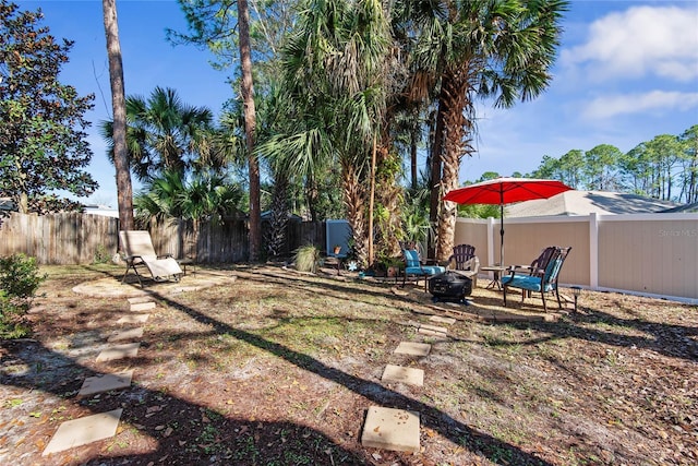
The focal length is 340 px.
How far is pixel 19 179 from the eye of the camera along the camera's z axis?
693cm

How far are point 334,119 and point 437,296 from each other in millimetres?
4317

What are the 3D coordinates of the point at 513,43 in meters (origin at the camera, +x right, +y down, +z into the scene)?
(3.13, -3.62, 6.50)

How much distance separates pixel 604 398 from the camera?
8.52 ft

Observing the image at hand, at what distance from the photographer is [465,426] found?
7.11 ft

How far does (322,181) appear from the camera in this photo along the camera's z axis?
14844 mm

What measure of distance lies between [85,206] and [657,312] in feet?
43.2

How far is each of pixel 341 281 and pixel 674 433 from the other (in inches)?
213

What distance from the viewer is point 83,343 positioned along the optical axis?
3.38 metres

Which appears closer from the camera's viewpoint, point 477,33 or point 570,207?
point 477,33

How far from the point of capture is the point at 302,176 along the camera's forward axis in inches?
297

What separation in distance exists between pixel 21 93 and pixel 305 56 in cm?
676

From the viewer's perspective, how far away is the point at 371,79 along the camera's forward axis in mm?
7172

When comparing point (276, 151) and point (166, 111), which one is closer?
point (276, 151)

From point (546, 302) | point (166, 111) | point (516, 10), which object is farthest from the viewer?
point (166, 111)

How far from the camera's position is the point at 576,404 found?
2498 millimetres

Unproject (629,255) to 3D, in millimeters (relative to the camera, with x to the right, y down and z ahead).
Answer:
(5056, 412, 6141)

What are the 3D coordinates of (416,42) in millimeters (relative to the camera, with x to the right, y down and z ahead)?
(1464, -4167, 7445)

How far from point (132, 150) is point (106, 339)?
8.37m

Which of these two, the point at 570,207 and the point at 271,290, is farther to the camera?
the point at 570,207

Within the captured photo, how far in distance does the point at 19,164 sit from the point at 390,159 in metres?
7.59

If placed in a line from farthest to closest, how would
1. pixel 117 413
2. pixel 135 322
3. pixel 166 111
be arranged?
pixel 166 111, pixel 135 322, pixel 117 413

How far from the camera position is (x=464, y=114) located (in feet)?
25.4
